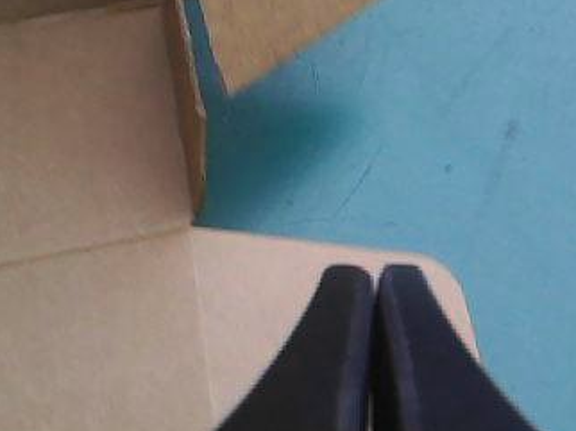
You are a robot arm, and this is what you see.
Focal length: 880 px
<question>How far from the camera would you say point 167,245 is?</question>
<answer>Roughly 370 mm.</answer>
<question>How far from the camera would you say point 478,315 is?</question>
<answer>Roughly 367 mm.</answer>
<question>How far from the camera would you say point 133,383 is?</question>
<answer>Roughly 350 mm.</answer>
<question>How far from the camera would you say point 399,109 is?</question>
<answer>Roughly 401 mm.</answer>
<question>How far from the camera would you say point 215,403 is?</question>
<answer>Roughly 349 mm.</answer>
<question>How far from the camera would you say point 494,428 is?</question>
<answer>Roughly 82 mm.</answer>
